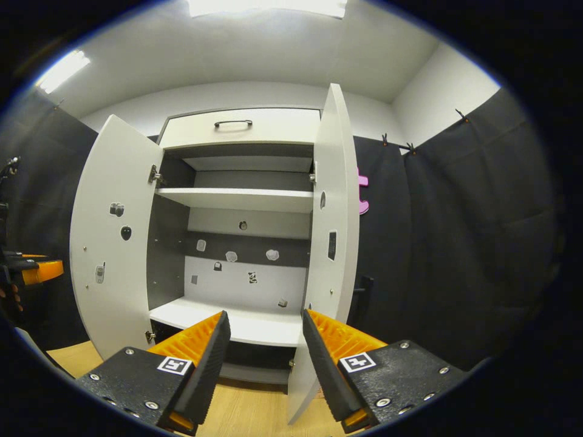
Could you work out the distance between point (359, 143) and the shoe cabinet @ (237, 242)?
~923 millimeters

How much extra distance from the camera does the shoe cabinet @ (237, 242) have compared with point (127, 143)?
~423 millimeters

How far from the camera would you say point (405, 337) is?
~714 millimeters

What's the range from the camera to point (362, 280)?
~858 millimeters

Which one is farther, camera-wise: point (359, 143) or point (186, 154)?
Point (359, 143)

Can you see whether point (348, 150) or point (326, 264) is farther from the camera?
Point (326, 264)

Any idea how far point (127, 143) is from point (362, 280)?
~1073 millimeters

